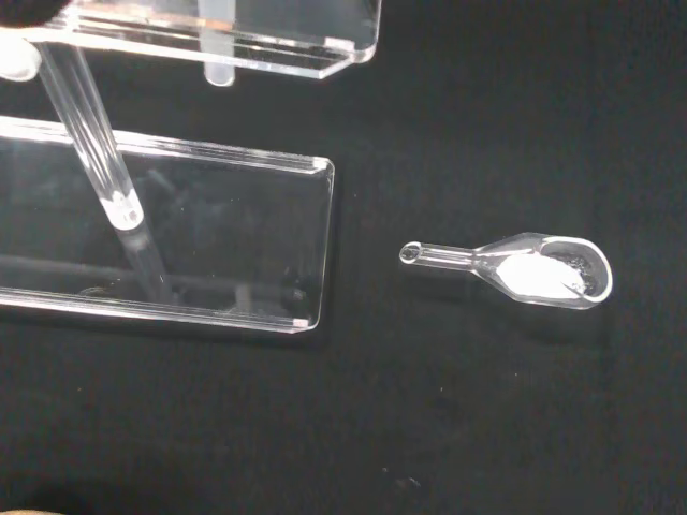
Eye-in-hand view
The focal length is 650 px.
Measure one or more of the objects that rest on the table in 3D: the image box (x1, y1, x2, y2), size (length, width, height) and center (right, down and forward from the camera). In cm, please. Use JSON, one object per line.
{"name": "glass weighing funnel", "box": [399, 233, 613, 309], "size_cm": [10.7, 3.3, 1.5], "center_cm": [8.4, 0.5, 33.6]}

